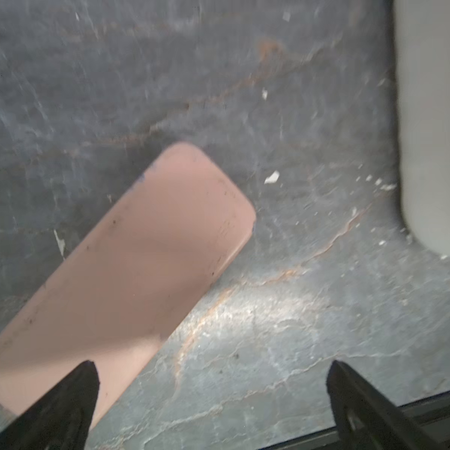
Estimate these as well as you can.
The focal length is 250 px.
### to reach the pink case at (121, 280) do the jaws go right?
No

### Does the TCP fall short of the pink case at (121, 280) after 4 inches along its heading?
No

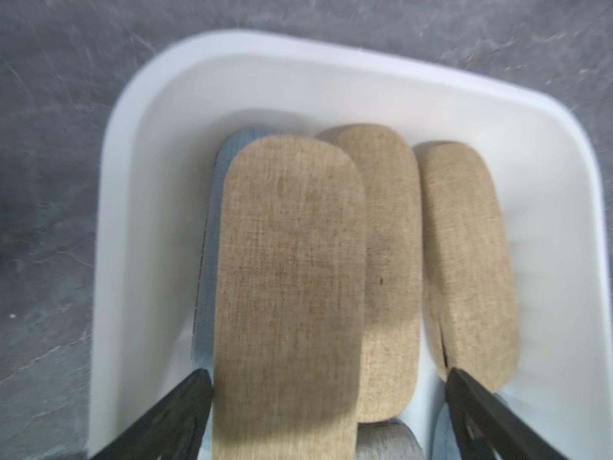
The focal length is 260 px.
### to reach the white bin at (151, 119) do the jaws go right?
No

### Does the TCP fall short of the white bin at (151, 119) after 0.8 inches along its heading?
Yes

